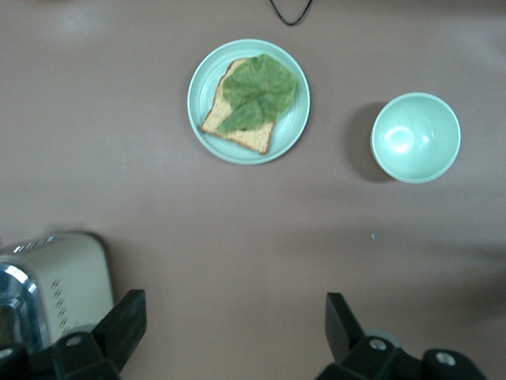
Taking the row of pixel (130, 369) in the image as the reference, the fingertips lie above it.
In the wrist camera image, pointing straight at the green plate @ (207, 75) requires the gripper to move up.
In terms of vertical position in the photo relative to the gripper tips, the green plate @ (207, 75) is further up.
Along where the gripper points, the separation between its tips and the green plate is 362 millimeters.
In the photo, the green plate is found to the left of the gripper.
